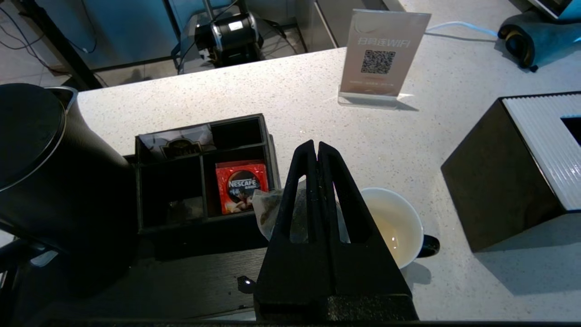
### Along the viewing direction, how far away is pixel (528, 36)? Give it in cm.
About 49.8 cm.

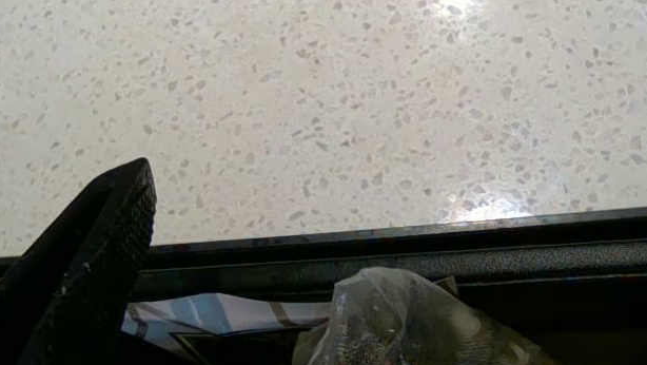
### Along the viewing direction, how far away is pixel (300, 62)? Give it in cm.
About 27.5 cm.

